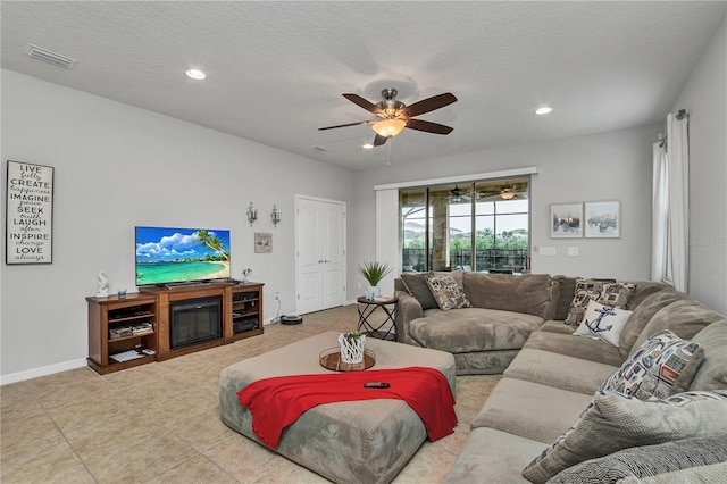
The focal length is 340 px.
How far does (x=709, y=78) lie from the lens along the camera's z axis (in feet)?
8.49

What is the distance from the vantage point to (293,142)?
5.26 meters

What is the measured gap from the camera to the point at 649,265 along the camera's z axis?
14.9ft

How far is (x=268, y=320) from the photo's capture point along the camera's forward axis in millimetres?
5387

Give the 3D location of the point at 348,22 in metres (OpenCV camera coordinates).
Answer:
(-0.11, -1.55, 2.39)

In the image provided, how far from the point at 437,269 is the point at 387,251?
1.06m

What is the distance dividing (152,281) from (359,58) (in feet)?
10.8

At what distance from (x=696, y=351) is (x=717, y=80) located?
7.55 ft

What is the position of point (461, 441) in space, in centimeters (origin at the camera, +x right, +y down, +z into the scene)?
(62, 126, 215)

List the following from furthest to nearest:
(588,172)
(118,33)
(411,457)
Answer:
(588,172) → (118,33) → (411,457)

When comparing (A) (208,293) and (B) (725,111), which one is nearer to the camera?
(B) (725,111)

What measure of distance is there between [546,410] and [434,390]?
67 centimetres

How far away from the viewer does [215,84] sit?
333 centimetres

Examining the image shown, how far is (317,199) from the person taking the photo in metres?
6.36

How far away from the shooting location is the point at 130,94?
357 cm

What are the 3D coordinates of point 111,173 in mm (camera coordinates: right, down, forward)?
(-2765, -755, 3723)

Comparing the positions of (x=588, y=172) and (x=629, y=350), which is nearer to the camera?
(x=629, y=350)

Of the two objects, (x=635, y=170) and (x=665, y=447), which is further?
(x=635, y=170)

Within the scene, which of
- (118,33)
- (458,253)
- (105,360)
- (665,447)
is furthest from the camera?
(458,253)

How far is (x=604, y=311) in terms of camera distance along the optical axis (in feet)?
9.55

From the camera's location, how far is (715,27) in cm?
244

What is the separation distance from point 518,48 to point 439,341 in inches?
104

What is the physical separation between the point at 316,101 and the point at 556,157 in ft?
12.3
